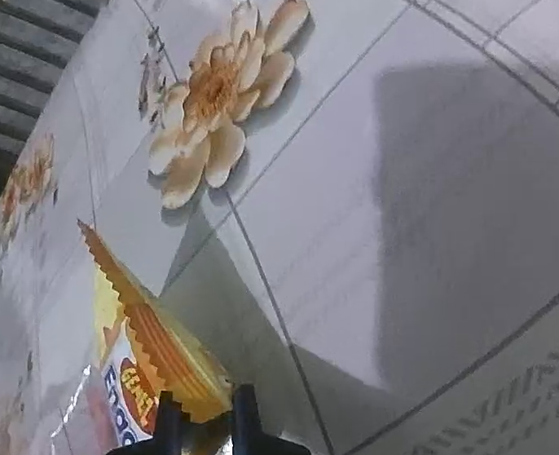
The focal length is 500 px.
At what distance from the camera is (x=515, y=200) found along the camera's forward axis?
0.11m

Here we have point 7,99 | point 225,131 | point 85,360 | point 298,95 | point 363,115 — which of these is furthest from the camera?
point 7,99

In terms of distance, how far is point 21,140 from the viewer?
2474mm

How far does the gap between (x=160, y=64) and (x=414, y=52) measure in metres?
0.18

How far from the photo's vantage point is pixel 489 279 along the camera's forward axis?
0.352 ft

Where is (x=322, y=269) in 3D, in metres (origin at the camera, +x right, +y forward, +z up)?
(0.012, 0.145, -0.012)

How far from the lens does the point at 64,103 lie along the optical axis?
1.342 ft

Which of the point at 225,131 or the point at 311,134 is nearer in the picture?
the point at 311,134

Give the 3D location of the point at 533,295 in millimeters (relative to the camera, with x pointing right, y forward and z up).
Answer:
(55, 98, -13)

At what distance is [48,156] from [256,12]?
0.879 ft

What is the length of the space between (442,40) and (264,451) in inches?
4.75

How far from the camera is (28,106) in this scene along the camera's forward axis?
2.37 metres

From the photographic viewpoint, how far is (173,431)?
99 millimetres

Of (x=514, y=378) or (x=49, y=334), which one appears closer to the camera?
(x=514, y=378)

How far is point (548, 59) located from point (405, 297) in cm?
7.2

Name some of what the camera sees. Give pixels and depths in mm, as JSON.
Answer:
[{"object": "packet", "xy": [162, 350], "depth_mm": 130}]

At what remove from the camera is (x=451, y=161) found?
12.4cm

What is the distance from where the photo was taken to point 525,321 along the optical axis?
0.10 meters
